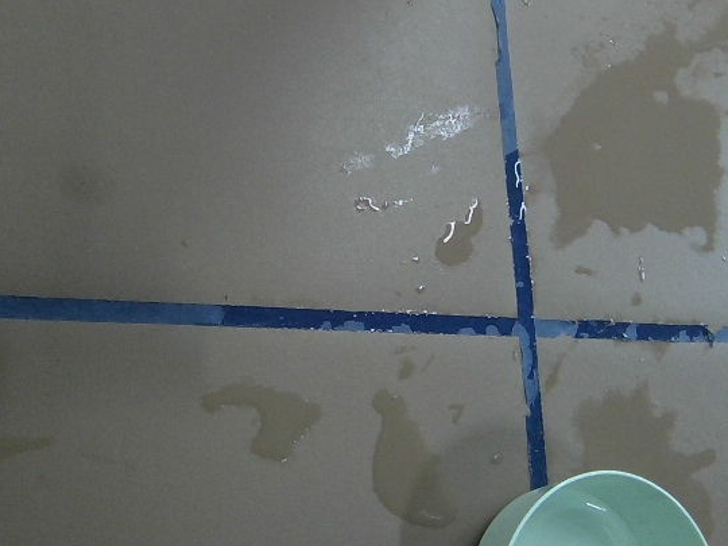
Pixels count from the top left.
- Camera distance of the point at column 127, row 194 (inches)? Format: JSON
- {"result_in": 11.2}
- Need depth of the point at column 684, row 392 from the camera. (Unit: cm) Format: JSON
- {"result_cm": 35.7}
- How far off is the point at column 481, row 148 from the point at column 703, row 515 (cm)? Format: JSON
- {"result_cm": 23.5}
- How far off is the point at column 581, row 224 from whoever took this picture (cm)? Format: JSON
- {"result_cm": 36.1}
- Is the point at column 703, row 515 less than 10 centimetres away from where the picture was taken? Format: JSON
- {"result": false}
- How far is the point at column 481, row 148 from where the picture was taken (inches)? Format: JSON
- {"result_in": 13.8}
